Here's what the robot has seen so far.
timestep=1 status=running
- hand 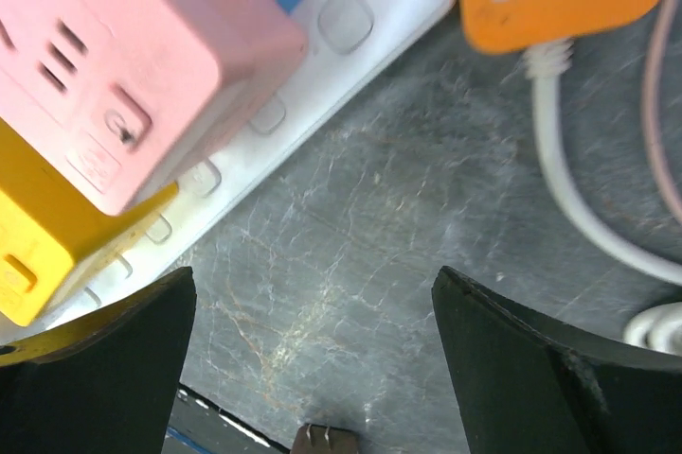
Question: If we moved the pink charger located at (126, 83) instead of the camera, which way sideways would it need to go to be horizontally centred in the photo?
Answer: right

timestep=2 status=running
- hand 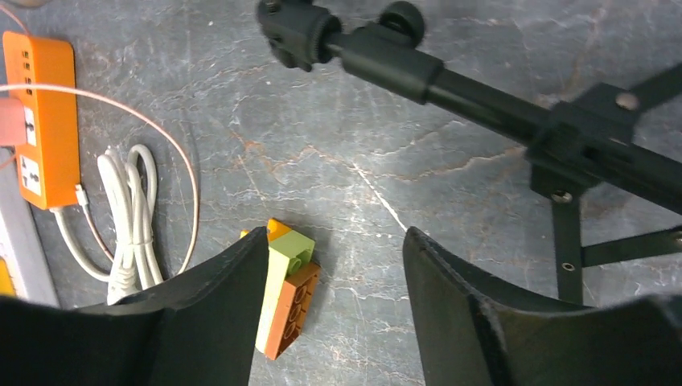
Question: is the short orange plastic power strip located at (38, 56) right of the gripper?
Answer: nope

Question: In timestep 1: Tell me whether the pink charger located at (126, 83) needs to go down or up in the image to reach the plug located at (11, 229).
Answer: down

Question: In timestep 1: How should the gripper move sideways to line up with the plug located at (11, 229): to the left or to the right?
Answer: left

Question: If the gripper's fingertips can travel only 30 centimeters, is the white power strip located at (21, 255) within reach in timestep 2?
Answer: nope

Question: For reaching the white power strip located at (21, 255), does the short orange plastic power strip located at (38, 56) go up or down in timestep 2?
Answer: down

